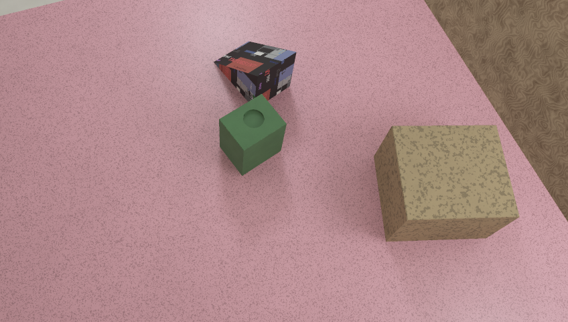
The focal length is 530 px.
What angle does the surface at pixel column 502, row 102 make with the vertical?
Approx. 0°
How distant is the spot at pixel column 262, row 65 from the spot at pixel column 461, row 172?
Approx. 27.0 centimetres
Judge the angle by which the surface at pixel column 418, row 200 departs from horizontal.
Approx. 0°
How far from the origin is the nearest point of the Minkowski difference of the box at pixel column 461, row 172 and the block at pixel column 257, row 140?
Approx. 12.2 centimetres
